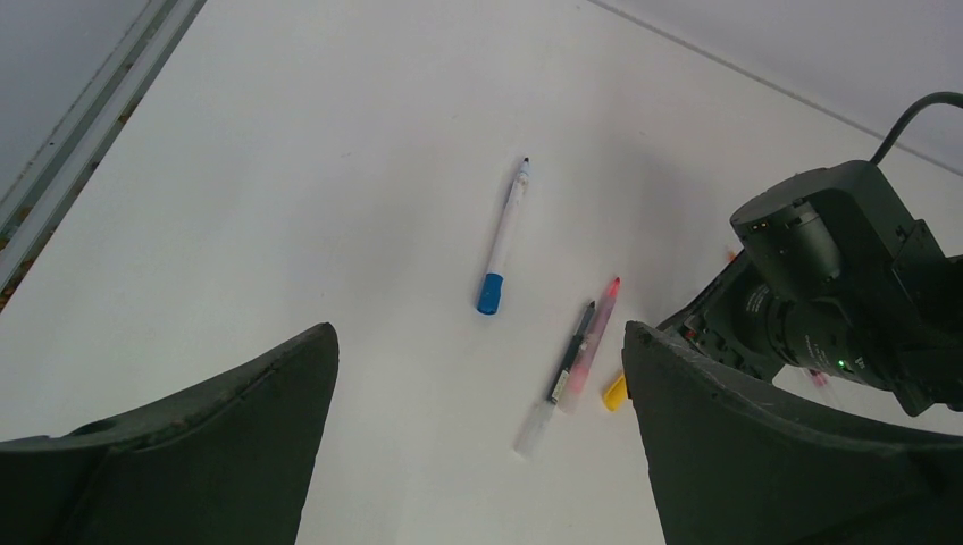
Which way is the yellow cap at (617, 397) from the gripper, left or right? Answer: right
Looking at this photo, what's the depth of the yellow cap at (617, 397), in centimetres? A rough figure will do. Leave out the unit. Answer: 41
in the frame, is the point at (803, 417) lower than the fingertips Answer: yes
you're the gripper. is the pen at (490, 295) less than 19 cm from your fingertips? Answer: no
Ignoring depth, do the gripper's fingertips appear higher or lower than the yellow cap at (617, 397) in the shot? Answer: higher
